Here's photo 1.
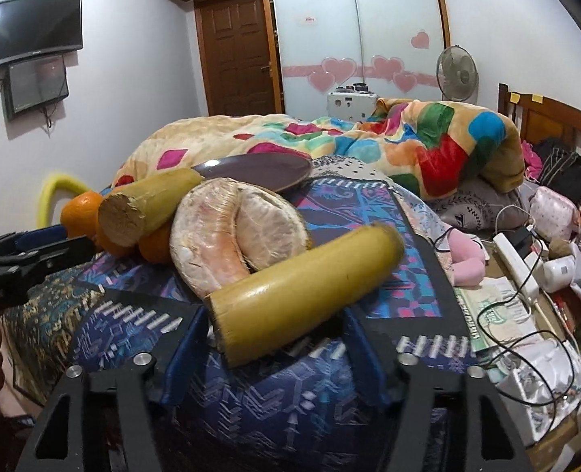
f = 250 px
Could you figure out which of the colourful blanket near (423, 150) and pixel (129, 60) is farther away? Pixel (129, 60)
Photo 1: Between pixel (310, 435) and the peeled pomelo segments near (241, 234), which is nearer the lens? Pixel (310, 435)
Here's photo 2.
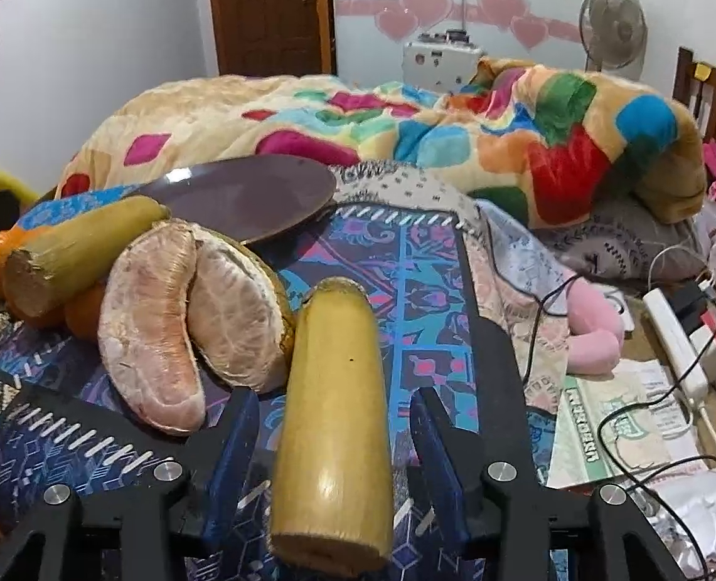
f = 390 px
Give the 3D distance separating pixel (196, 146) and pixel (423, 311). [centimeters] 54.9 cm
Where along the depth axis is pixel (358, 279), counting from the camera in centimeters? 21.7 cm
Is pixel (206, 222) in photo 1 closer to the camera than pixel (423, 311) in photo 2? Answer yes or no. Yes
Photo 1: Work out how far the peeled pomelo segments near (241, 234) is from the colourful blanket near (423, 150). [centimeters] 56.6 cm
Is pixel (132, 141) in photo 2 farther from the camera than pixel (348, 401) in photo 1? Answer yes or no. Yes
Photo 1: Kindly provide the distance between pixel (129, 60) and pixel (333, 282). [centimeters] 218.3 cm
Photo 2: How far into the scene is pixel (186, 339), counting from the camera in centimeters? 15.5 cm
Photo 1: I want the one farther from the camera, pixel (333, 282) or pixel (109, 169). Pixel (109, 169)
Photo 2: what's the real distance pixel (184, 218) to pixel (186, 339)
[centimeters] 16.4 cm
